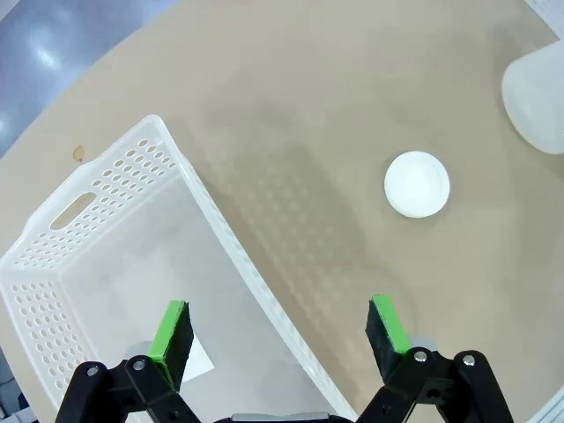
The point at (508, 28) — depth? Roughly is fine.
259 millimeters
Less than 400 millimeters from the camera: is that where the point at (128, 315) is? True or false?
true
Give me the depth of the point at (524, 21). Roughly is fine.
258 millimeters
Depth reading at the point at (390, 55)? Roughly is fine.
265 millimeters
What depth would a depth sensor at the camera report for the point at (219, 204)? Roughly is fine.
261 millimeters
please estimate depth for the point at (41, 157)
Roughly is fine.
290 millimeters
